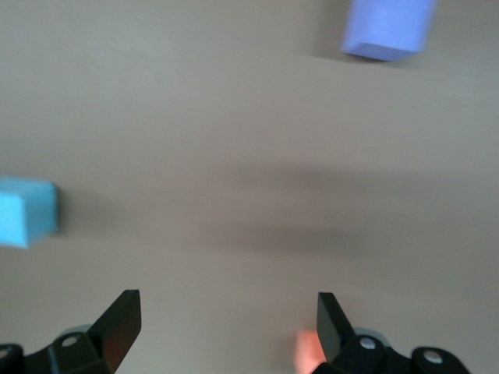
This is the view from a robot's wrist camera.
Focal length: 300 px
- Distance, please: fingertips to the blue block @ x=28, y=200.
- Approximately 30.1 cm.
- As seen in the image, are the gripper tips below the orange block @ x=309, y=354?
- No.
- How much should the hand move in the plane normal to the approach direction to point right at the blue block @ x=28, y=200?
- Left: 24.0 cm, up: 2.5 cm.
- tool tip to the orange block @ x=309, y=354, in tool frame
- Right: 9.5 cm, down: 20.7 cm, forward: 24.0 cm.
